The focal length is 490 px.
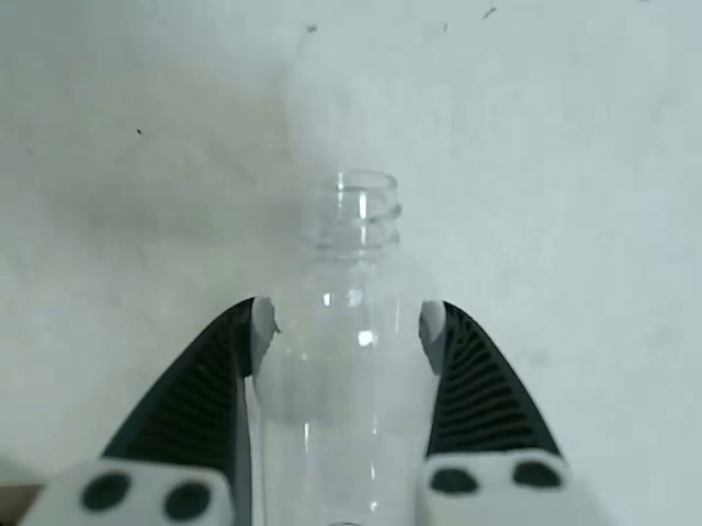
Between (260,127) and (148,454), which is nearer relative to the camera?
(148,454)

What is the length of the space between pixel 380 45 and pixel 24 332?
0.14 metres

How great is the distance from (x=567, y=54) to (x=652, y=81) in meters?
0.02

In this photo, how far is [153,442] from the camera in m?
0.09

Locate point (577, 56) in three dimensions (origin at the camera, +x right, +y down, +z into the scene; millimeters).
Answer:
(55, -52, 126)

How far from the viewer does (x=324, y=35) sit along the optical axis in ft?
0.41

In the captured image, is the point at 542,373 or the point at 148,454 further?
the point at 542,373

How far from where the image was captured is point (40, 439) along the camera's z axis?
175 millimetres

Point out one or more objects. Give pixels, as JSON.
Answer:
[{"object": "uncapped clear bottle", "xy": [353, 240]}]

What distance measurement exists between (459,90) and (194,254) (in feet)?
0.29

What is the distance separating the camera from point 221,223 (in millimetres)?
143

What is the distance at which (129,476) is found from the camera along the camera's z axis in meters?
0.07

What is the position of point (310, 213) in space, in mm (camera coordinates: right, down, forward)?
(-14, -14, 140)

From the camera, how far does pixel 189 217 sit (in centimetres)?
14.2

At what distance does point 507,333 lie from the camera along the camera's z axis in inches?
6.14

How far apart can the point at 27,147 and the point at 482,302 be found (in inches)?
5.37

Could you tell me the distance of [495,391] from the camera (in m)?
0.10

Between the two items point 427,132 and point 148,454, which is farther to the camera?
point 427,132
